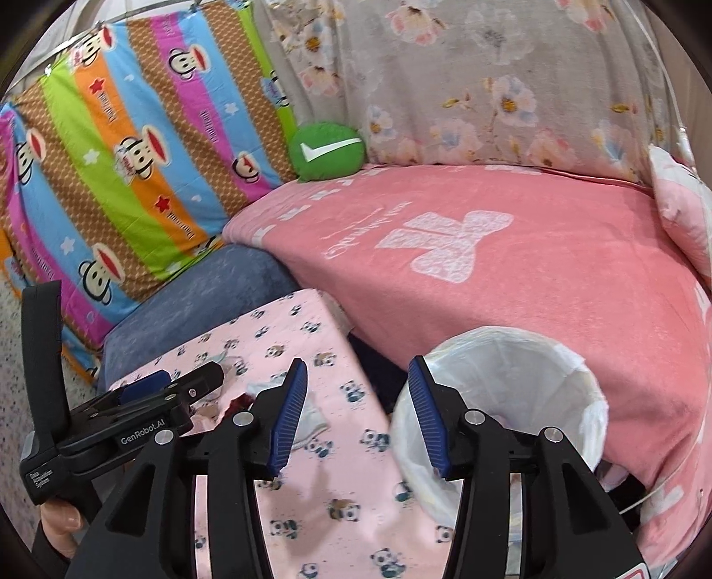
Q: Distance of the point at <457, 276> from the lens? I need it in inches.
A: It's 16.2 in away.
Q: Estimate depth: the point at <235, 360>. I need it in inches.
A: About 18.1 in.
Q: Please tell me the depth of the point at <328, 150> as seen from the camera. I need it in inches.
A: It's roughly 43.3 in from the lens.
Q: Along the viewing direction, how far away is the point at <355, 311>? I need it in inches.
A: It's 23.5 in away.
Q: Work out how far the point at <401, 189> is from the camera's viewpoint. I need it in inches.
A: 31.0 in, roughly.
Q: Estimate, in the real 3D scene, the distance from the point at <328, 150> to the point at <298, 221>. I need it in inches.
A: Straight line: 20.7 in.
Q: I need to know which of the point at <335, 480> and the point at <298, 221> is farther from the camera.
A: That would be the point at <298, 221>.
